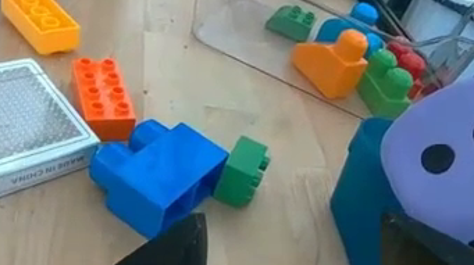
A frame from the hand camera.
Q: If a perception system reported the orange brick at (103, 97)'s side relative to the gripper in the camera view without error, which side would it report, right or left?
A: left
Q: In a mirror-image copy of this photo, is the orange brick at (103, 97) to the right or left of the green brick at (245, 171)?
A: right
